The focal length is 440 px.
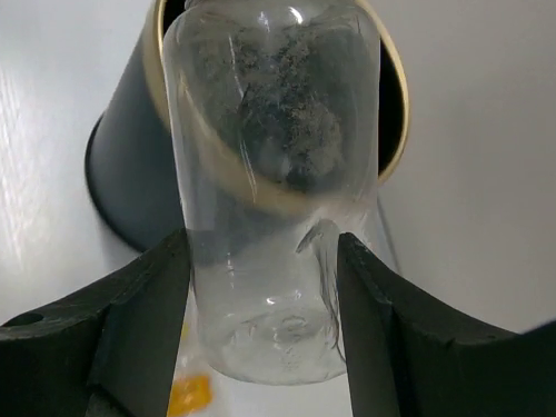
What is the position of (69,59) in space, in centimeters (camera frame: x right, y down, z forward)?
(-24.5, -17.5, 50.1)

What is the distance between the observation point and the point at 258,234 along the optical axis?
135 mm

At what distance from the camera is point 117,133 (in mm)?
371

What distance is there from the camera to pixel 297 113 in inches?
5.08

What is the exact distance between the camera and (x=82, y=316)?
7.7 centimetres

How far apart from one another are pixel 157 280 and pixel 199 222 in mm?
34

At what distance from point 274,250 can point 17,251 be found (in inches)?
15.36

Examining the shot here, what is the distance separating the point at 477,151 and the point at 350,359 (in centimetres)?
49.9

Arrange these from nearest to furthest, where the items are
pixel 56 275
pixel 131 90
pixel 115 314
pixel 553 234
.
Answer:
pixel 115 314 → pixel 131 90 → pixel 56 275 → pixel 553 234

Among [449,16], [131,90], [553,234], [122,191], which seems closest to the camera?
[131,90]

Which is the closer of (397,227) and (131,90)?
(131,90)

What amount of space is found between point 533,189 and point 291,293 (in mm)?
462

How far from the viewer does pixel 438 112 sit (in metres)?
0.586

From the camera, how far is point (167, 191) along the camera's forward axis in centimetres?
34.7

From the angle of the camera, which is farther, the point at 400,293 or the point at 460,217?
the point at 460,217

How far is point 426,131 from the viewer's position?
0.609 meters

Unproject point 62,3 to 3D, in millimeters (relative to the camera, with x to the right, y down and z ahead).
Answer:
(-260, -247, 512)

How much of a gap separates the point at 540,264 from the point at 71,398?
55.1 cm

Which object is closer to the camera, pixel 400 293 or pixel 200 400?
pixel 400 293

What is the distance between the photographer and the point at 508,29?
0.489 metres

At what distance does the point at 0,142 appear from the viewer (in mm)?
444

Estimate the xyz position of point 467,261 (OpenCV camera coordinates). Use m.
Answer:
(0.254, 0.071, 0.585)

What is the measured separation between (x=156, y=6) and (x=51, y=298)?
0.307 m
